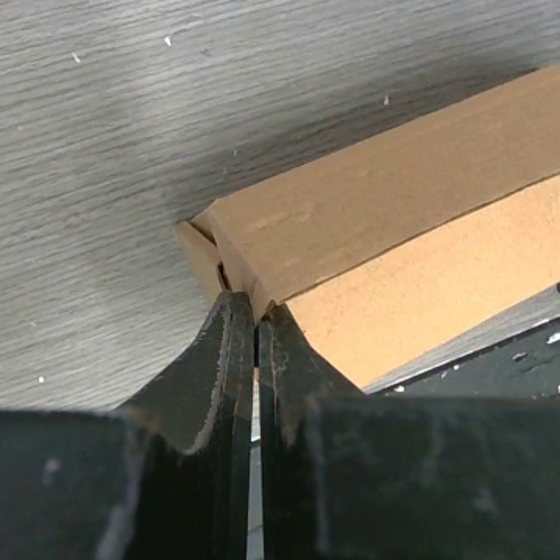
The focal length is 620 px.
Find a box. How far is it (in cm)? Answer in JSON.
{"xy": [417, 231], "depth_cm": 16.0}
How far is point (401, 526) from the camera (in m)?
0.030
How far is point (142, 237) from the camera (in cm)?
24.3
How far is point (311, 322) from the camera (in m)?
0.165
